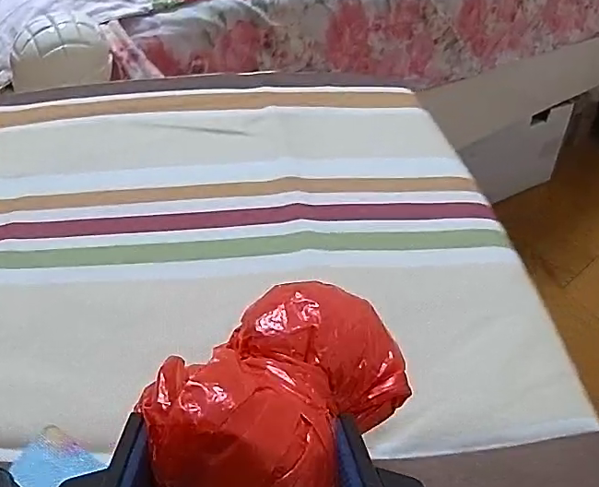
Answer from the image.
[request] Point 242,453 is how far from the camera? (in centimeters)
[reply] 9.5
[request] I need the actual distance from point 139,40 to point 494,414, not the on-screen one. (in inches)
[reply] 18.8
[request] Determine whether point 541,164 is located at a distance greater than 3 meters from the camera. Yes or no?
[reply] no
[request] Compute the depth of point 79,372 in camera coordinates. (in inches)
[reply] 7.4
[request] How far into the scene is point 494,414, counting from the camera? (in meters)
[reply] 0.183
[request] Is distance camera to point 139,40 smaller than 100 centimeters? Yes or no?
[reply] yes
